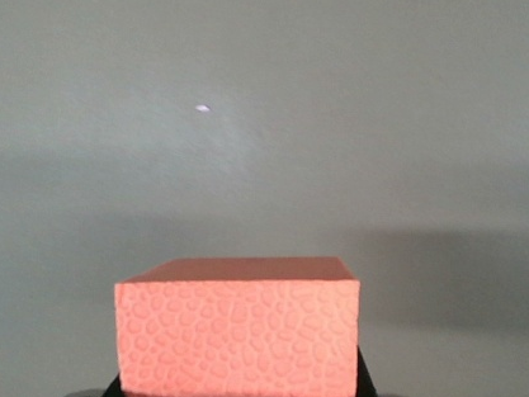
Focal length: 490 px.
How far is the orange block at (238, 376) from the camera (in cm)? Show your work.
Physical span ≈ 5.9 cm
Endpoints: (121, 376), (355, 376)
Span in the image = 355 − 121 = 234 px
Distance from the camera = focal length × physical span / span in the image = 490 × 5.9 / 234 = 12.4 cm
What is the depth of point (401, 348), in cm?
33.2
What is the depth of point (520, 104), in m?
0.31
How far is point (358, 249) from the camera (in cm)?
33.2
